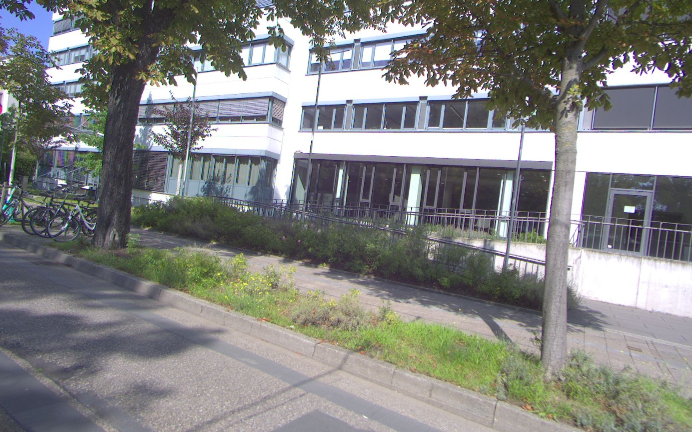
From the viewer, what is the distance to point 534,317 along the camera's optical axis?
7.32 meters

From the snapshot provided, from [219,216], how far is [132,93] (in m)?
5.84

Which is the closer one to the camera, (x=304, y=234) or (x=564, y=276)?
(x=564, y=276)

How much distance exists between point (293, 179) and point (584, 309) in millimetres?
15879

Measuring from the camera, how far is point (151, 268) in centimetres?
684

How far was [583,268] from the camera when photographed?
10525mm

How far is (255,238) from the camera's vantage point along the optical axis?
11893 mm

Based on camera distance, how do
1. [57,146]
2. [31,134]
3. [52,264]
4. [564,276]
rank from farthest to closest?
[57,146] → [31,134] → [52,264] → [564,276]

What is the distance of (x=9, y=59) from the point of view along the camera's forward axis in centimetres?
1072

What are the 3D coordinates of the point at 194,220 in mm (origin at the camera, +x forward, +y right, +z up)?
(14064, -5501, -156)

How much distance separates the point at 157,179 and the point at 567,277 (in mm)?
26237

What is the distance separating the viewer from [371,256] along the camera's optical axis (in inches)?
399

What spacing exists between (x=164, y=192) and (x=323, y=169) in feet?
33.9

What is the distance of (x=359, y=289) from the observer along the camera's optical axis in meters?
8.11

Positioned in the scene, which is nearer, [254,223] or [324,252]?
[324,252]

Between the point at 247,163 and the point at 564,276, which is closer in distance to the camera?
the point at 564,276

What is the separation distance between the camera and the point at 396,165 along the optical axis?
1833 centimetres

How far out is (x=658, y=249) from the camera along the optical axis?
748 inches

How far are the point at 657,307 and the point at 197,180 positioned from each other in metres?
22.3

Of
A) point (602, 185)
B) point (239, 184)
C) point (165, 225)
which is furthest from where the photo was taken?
point (239, 184)

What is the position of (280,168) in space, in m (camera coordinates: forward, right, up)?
(21.59, -3.67, 2.54)

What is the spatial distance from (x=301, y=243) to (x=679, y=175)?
503 inches

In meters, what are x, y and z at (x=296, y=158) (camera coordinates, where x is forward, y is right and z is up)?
(21.52, -2.76, 3.07)
